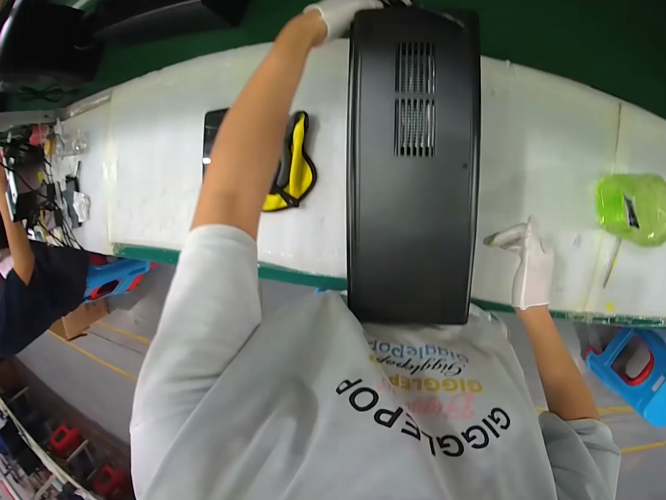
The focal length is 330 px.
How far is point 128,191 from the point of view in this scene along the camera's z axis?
25.91 inches

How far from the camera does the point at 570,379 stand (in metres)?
0.28

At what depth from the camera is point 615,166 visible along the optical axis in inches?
15.57

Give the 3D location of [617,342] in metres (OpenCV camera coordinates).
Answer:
(1.166, 0.366, 0.938)

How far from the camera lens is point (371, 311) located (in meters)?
0.35

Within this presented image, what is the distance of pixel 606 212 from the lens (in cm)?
38.2

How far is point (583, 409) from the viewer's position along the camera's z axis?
0.851ft

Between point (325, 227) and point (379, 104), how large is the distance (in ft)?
0.90

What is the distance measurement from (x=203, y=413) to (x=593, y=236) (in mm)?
602

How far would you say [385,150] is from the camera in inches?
12.29

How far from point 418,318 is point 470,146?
0.19 metres

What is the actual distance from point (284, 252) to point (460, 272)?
334 millimetres

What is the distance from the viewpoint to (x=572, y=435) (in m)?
0.22

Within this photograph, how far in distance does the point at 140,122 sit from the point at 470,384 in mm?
791

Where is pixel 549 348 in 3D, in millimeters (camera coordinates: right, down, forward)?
(240, 108, 297)

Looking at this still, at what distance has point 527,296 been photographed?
0.31m

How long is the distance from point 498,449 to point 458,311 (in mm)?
166

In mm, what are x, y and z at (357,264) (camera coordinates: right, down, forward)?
(26, 15, 348)
